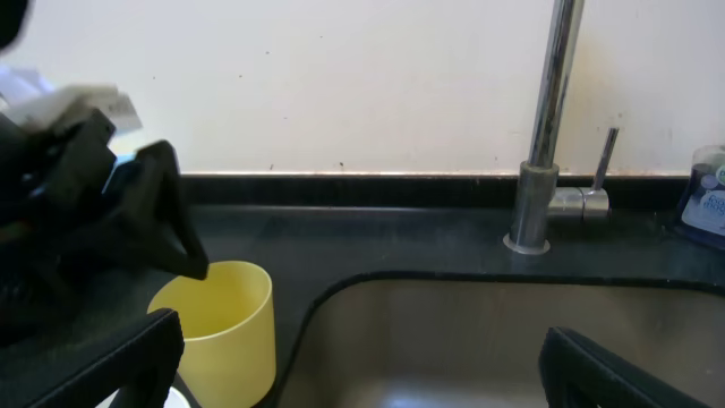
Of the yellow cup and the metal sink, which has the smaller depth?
The yellow cup

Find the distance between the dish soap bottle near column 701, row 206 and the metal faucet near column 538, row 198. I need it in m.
0.203 meters

